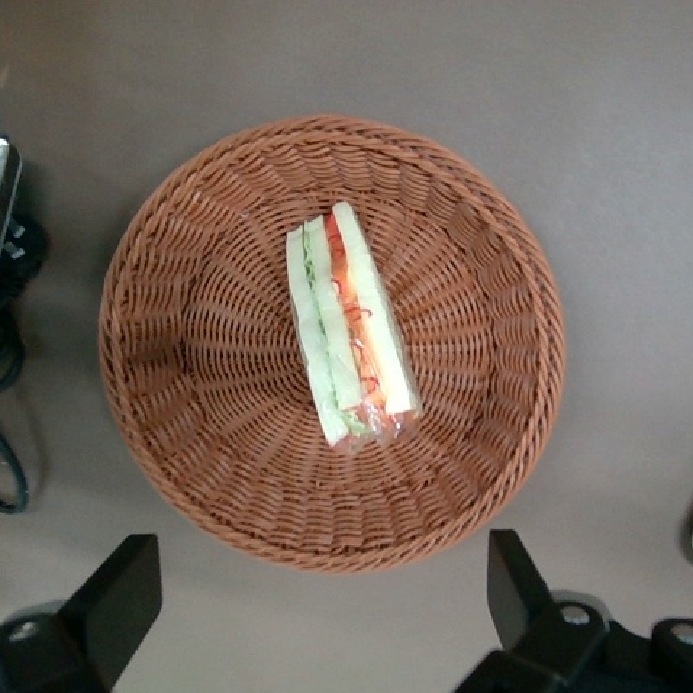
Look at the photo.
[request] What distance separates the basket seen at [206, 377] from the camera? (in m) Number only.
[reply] 0.404
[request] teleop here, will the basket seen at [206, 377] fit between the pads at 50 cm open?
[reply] Yes
